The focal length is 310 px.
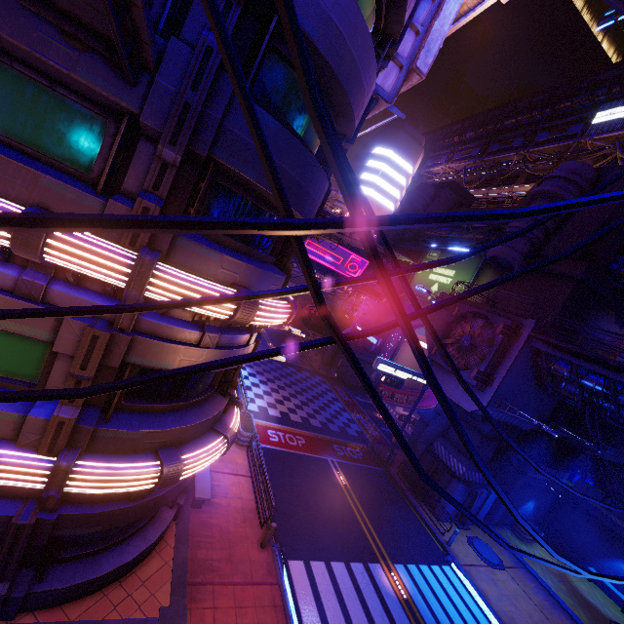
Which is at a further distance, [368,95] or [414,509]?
[414,509]

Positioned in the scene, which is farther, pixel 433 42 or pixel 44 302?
pixel 433 42

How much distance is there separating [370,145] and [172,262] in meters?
63.5

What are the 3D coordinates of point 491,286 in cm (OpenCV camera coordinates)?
(79, -11, 137)

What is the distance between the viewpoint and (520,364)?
17422mm

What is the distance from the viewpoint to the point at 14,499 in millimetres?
7086

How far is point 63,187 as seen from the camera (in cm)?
559

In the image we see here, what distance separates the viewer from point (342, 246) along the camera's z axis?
33000 mm

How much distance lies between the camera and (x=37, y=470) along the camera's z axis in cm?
630

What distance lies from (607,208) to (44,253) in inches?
1255

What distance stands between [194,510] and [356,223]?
49.1ft

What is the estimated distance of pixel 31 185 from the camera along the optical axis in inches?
214

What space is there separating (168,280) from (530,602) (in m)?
23.8

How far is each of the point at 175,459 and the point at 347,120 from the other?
1011 centimetres

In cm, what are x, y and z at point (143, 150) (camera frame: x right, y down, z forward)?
(-332, -318, 616)

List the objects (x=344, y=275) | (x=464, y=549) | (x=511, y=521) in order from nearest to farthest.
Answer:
(x=464, y=549), (x=511, y=521), (x=344, y=275)

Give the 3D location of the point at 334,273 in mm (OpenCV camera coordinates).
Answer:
(2543, -4274, 34625)

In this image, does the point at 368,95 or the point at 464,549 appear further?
the point at 464,549

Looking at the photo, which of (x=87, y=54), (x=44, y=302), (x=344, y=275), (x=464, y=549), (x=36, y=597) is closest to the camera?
(x=87, y=54)

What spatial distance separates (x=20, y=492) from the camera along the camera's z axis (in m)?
7.11

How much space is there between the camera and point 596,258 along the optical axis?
2248 centimetres

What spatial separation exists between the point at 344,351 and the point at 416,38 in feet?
44.1

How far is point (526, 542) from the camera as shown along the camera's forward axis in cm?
2175
